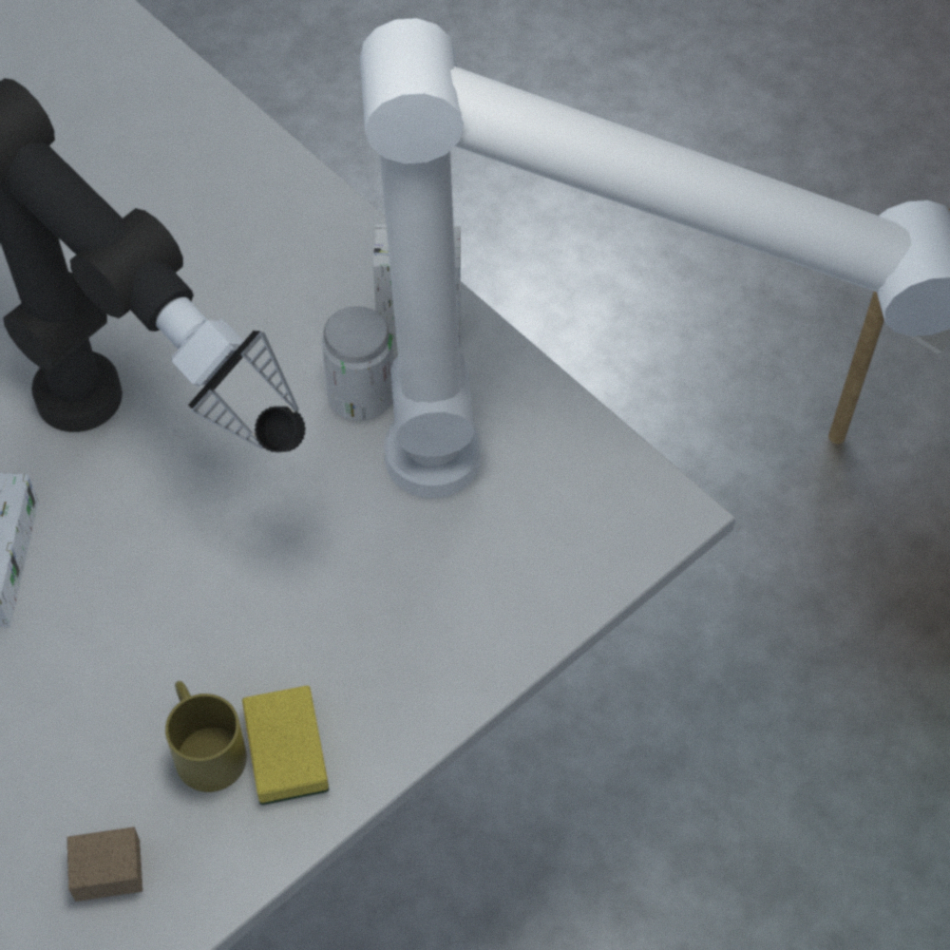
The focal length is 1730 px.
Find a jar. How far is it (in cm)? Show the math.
Position in the image: (358, 363)
Endpoints: (355, 306), (361, 420)
Size in the image = √((361 - 355)² + (420 - 306)²) = 114 px
Actual size ≈ 14.0 cm
Depth = focal length × actual size / size in the image = 1730 × 14.0 / 114 = 212.5 cm
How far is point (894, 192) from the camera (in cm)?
315.4
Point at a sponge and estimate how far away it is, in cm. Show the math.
Position in the image: (285, 745)
Endpoints: (274, 692), (294, 798)
Size in the image = √((294 - 274)² + (798 - 692)²) = 108 px
Actual size ≈ 11.6 cm
Depth = focal length × actual size / size in the image = 1730 × 11.6 / 108 = 185.8 cm
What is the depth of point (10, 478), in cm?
195.0
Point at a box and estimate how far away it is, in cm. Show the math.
Position in the image: (104, 864)
Endpoints: (67, 869), (141, 858)
Size in the image = √((141 - 67)² + (869 - 858)²) = 75 px
Actual size ≈ 7.2 cm
Depth = focal length × actual size / size in the image = 1730 × 7.2 / 75 = 166.1 cm
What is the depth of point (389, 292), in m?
2.03
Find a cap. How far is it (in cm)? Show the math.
Position in the image: (279, 429)
Endpoints: (280, 406), (280, 451)
Size in the image = 451 - 406 = 45 px
Actual size ≈ 4.6 cm
Depth = focal length × actual size / size in the image = 1730 × 4.6 / 45 = 176.8 cm
